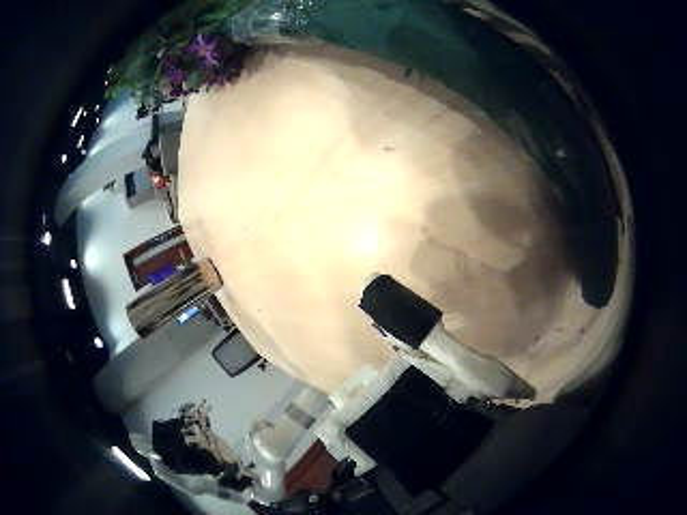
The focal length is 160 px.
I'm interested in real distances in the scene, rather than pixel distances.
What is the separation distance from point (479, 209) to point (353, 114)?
83 millimetres

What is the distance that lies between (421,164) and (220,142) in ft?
0.744

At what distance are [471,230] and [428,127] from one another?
2.17 inches

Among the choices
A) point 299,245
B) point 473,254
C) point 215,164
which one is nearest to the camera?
point 473,254

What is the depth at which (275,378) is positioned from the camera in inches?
71.52

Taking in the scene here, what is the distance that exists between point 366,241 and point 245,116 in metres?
0.163

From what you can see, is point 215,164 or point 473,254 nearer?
point 473,254

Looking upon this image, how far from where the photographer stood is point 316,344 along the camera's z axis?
21.7 cm

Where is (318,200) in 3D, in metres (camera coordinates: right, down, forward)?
(-0.014, -0.037, 0.110)

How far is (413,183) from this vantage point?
74 mm

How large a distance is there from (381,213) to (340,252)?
4.3cm

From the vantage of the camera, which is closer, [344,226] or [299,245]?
[344,226]

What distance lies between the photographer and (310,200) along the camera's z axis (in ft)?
0.374

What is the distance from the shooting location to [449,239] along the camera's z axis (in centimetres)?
7.5

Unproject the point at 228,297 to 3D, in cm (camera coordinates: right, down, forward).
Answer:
(-33.9, 13.5, 43.3)

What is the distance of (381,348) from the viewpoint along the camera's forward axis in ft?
0.471

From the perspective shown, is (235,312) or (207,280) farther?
(235,312)

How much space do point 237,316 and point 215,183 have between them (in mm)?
479

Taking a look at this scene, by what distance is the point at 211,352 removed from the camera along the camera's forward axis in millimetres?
1425

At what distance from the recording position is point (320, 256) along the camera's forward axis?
0.133 metres

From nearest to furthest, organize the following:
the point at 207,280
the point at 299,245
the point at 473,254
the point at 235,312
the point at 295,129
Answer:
the point at 473,254
the point at 295,129
the point at 299,245
the point at 207,280
the point at 235,312

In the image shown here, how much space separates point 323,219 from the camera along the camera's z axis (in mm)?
115

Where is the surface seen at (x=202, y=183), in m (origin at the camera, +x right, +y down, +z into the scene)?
(-0.242, -0.126, 0.221)
